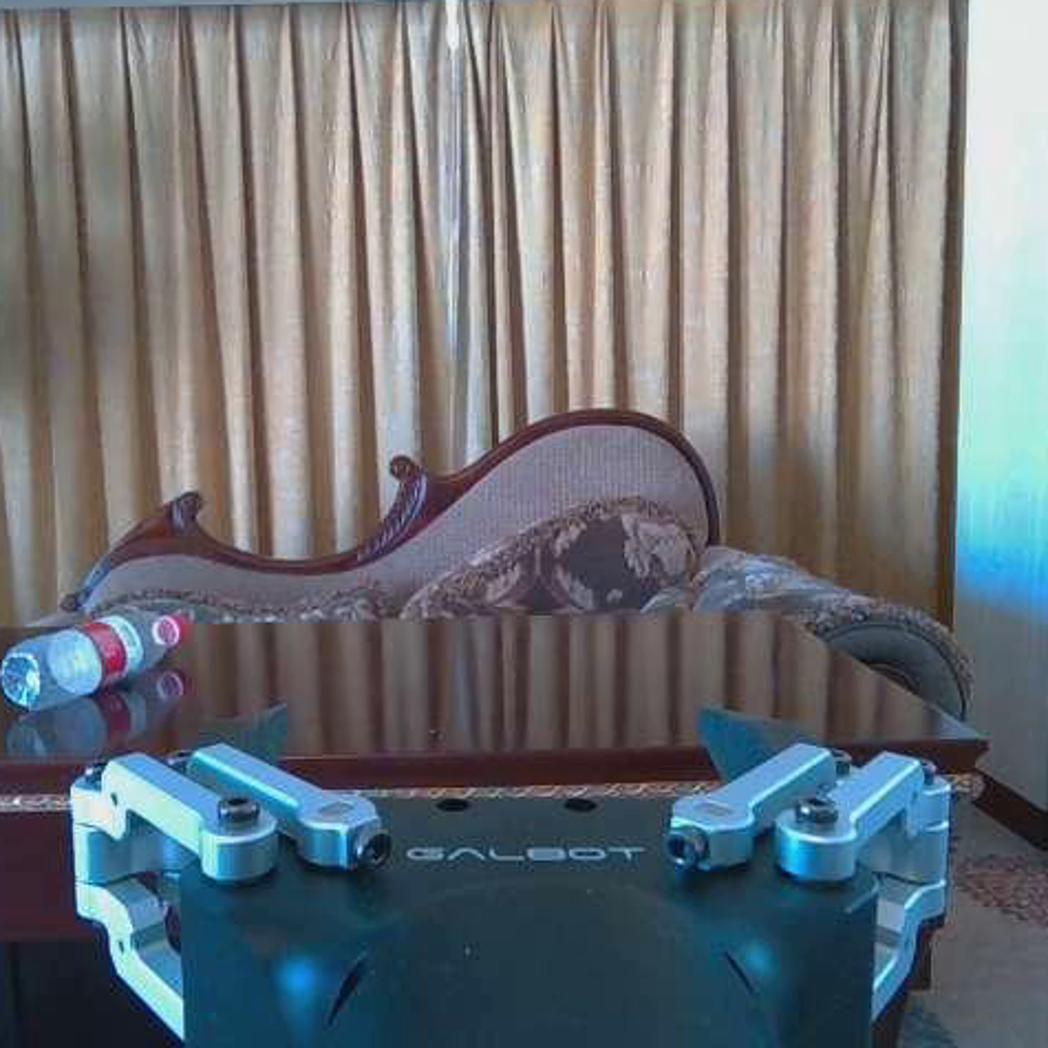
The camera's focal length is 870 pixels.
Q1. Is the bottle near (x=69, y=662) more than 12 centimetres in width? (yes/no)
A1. No

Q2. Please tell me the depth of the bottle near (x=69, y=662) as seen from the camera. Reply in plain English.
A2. The range from the camera to the bottle near (x=69, y=662) is 75.8 centimetres.

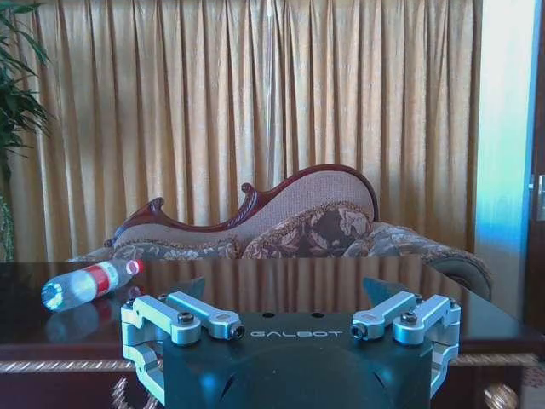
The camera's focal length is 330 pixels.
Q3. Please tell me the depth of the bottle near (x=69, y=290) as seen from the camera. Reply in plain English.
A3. The range from the camera to the bottle near (x=69, y=290) is 57.5 centimetres.

